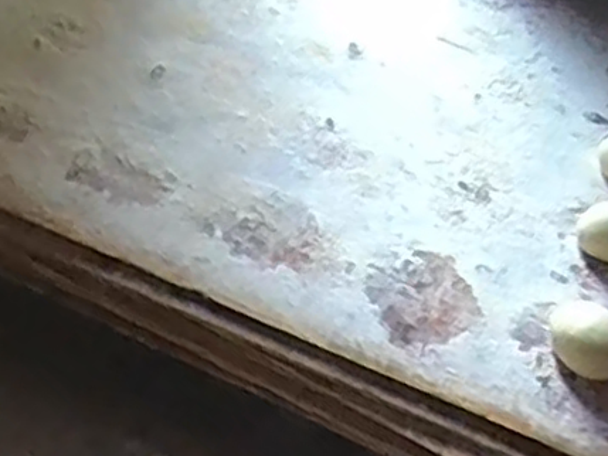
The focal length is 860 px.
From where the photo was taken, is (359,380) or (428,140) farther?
(428,140)

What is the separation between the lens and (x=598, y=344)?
0.48m

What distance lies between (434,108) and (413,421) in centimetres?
24.6

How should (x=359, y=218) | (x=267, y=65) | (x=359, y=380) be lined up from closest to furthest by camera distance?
(x=359, y=380) < (x=359, y=218) < (x=267, y=65)

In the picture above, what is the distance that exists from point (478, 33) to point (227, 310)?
34.0 centimetres

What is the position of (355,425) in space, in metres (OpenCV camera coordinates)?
(0.028, 0.109, 0.493)

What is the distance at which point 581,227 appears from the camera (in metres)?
0.56

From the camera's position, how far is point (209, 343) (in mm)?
510

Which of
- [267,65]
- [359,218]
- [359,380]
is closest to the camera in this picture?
[359,380]

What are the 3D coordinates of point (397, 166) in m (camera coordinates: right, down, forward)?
(0.064, -0.042, 0.589)

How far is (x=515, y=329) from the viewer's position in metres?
0.52

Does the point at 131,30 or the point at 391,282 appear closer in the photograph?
the point at 391,282

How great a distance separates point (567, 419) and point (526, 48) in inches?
12.96

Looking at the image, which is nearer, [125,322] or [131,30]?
[125,322]

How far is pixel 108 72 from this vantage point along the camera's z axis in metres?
0.62

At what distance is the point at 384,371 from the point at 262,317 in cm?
7.5

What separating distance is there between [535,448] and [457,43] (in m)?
0.34

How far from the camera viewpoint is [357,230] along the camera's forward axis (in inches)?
21.63

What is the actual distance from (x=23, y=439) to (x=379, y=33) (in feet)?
1.30

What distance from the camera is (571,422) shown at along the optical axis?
48.5 centimetres

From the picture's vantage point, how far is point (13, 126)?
57.2 cm

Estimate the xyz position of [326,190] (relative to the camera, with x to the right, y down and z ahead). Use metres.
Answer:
(0.015, -0.025, 0.567)

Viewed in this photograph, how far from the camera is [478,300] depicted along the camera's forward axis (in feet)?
1.73
